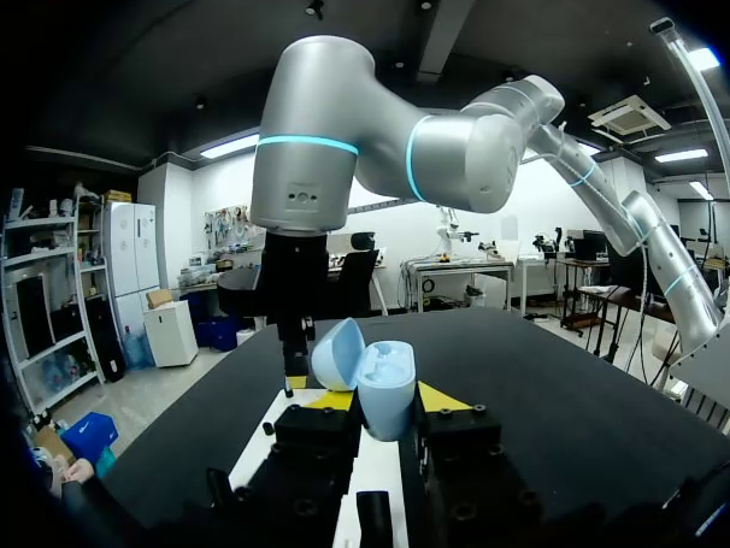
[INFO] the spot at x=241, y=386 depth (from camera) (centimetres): 34.7
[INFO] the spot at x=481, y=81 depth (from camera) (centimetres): 209.3
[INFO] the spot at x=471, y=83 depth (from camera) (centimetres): 216.5
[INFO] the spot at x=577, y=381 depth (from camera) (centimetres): 24.0
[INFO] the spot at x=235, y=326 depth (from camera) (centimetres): 254.5
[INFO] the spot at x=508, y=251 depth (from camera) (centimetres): 242.4
